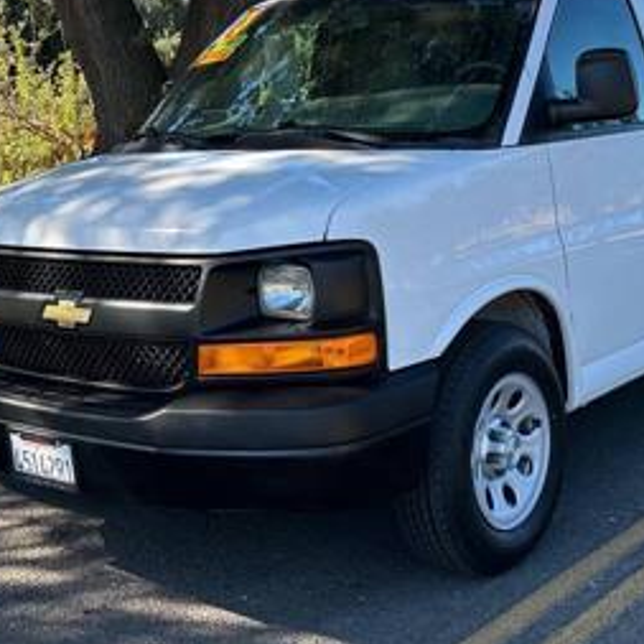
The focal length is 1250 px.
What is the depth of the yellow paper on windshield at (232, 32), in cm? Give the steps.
Opposite edges: (200, 67), (264, 6)
Physical span ≈ 41.6 cm
Span in pixels = √((264 - 200)² + (67 - 6)²) = 88 px
Distance from the camera = focal length · physical span / span in pixels = 1250 · 41.6 / 88 = 590.9 cm
